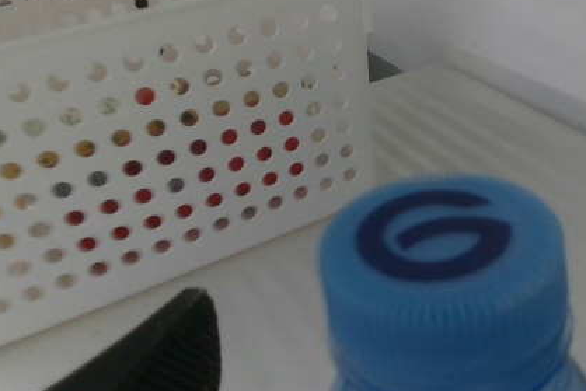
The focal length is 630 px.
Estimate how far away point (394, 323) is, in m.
0.255
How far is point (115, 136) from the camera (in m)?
0.292
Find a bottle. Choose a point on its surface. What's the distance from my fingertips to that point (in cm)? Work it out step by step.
Where the fingertips would meet: pixel (411, 332), depth ~ 11.9 cm
Bottle: pixel (408, 339), depth ~ 25.2 cm
Forward = object depth - fingertip depth = 25.2 - 11.9 = 13.3 cm
Right of the fingertips ~ 0.6 cm
Down from the fingertips ~ 3.9 cm
Straight-line distance = sqrt(forward**2 + right**2 + down**2) = sqrt(13.3**2 + 0.6**2 + 3.9**2) = 13.9 cm
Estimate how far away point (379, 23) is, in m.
0.647
